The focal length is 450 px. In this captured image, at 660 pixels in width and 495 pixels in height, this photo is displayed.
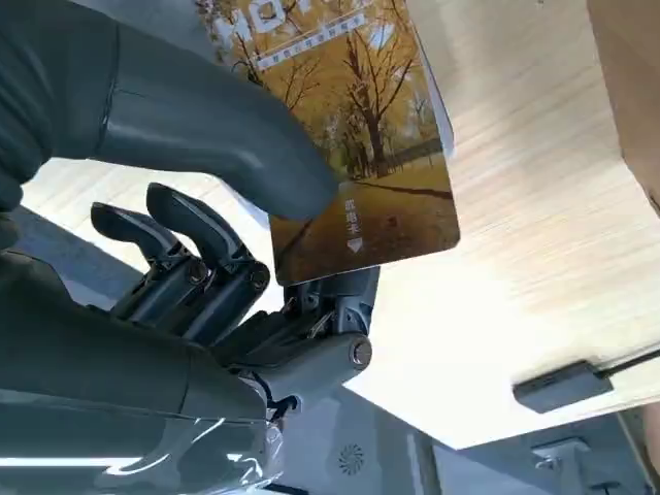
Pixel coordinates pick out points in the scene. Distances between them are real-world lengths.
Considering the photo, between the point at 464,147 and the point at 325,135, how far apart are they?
0.353 feet

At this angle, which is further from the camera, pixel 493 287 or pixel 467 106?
pixel 493 287

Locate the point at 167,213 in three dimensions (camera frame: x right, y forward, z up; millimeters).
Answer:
(-54, 149, 11)

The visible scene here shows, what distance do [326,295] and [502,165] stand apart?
0.432 feet

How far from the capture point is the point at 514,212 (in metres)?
0.244

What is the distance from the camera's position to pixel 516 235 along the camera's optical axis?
0.850 feet

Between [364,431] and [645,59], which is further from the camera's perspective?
[364,431]

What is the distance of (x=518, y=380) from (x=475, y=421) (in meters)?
0.093

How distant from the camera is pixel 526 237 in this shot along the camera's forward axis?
26.1 cm

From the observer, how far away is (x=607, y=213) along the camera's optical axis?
9.84 inches

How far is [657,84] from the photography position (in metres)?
0.133

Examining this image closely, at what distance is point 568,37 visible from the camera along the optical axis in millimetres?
172

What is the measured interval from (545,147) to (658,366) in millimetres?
312

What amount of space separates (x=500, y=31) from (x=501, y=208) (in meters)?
0.100

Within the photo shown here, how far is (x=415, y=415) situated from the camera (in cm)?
44.8

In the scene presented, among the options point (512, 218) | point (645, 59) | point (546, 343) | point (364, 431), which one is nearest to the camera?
point (645, 59)

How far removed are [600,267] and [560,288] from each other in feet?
0.091

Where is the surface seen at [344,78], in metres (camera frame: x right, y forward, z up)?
(0.004, 0.121, 0.046)

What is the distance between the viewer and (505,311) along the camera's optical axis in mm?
319

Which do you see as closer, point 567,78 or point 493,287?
point 567,78

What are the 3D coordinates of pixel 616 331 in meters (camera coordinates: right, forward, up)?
(0.225, 0.347, -0.066)

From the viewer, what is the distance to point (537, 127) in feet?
0.665

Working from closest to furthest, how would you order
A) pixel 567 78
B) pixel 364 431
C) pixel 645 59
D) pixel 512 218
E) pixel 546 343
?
pixel 645 59, pixel 567 78, pixel 512 218, pixel 546 343, pixel 364 431
